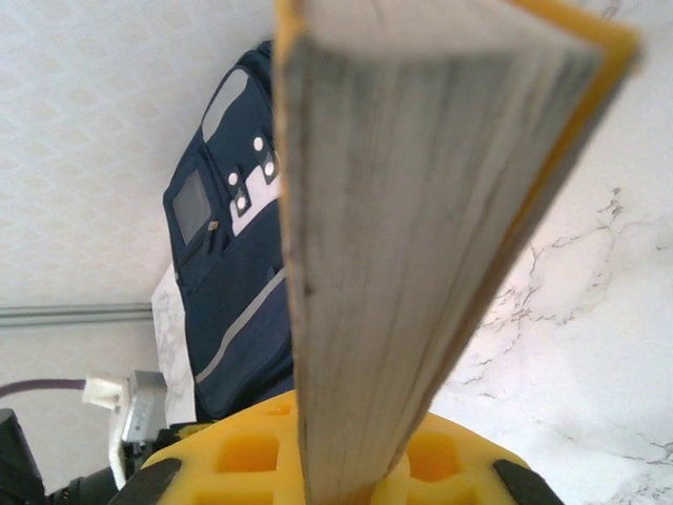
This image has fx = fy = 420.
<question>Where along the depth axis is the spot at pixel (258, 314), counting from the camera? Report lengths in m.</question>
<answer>0.381</answer>
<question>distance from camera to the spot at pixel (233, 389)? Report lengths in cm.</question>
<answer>38.7</answer>
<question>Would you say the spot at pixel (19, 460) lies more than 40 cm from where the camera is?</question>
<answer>No.</answer>
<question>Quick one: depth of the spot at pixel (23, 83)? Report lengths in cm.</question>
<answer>41.6</answer>
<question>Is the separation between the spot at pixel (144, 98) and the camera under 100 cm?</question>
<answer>Yes.</answer>
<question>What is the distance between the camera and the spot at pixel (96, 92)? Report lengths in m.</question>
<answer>0.451</answer>
